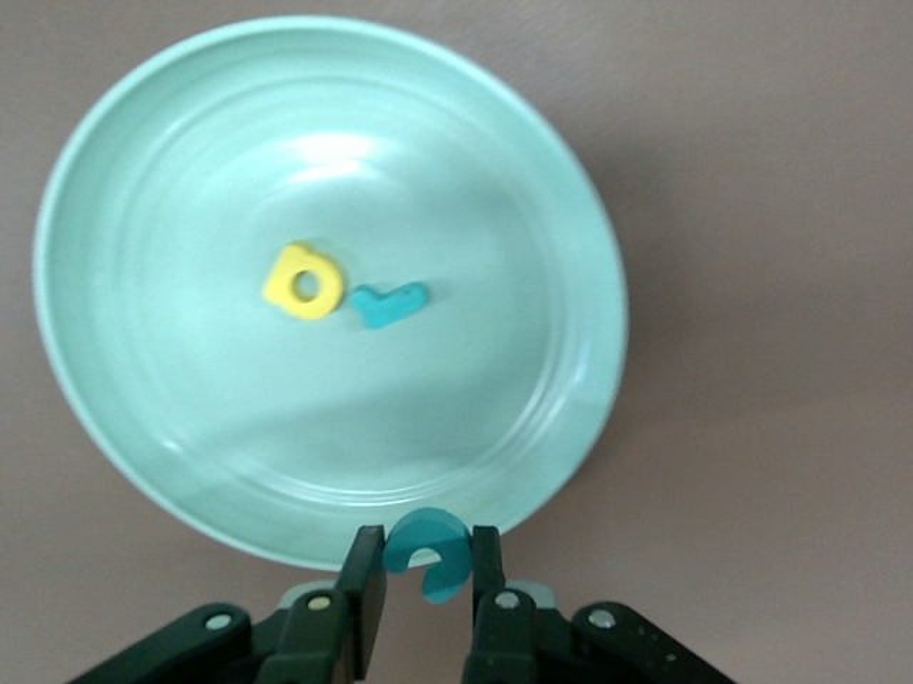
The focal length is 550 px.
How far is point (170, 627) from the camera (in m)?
0.107
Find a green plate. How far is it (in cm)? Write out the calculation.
Pixel: (353, 138)
Endpoints: (47, 349), (608, 224)
Span in pixels = √((608 - 47)² + (349 - 224)²) = 575 px
Real span ≈ 19.1 cm
Depth = focal length × real span / span in pixels = 550 × 19.1 / 575 = 18.3 cm
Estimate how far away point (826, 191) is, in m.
0.192
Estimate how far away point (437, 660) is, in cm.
27.8
